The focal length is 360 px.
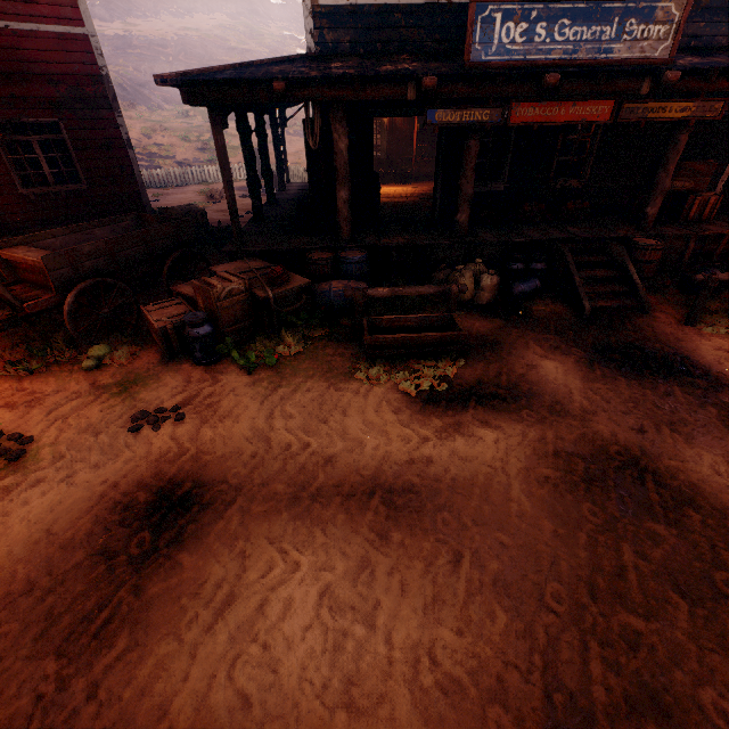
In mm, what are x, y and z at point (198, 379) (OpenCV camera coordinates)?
(-2456, 228, 5402)

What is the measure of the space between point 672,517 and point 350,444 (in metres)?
3.20

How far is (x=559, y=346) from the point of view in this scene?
5984 mm

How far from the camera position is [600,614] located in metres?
2.76

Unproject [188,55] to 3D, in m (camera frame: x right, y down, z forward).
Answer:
(-18.51, -32.53, 38.34)

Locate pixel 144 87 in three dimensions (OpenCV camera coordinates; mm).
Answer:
(-20918, -26324, 34594)

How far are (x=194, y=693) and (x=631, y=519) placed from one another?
3821mm

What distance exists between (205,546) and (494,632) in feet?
8.11

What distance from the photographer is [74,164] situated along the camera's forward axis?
31.0 feet

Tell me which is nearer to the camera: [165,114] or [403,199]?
[403,199]

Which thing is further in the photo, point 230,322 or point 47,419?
point 230,322

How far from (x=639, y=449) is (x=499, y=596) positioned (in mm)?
2523

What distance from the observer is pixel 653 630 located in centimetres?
266

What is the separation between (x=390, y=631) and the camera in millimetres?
2697

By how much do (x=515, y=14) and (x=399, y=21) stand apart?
254cm

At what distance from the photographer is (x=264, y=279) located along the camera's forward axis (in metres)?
6.46

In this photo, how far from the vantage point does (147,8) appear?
1746 inches

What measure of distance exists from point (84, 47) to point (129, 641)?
39.7 feet

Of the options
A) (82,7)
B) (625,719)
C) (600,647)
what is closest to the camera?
(625,719)

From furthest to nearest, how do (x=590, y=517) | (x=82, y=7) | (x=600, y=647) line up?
(x=82, y=7), (x=590, y=517), (x=600, y=647)

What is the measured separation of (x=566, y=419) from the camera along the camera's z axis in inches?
179

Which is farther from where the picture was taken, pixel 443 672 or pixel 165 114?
pixel 165 114

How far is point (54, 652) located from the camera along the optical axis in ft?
8.64
